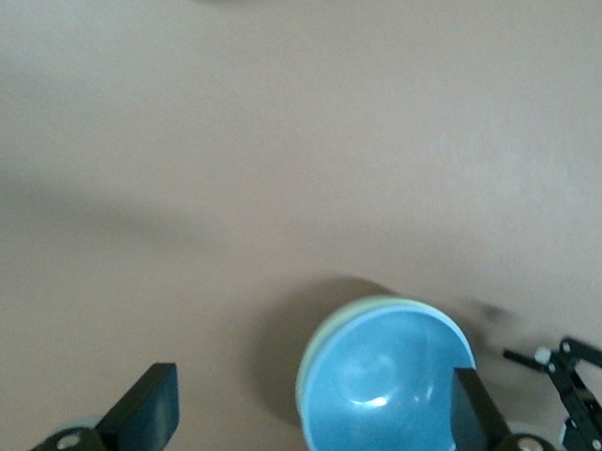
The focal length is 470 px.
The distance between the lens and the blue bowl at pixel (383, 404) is 37.9 cm.
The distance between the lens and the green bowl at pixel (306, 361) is 32.8 cm.
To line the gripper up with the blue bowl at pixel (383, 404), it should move 4.2 cm to the right and 11.0 cm down.
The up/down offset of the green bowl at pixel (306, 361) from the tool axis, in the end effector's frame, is 5.4 cm down.
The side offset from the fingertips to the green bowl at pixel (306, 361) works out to 1.7 cm to the left.
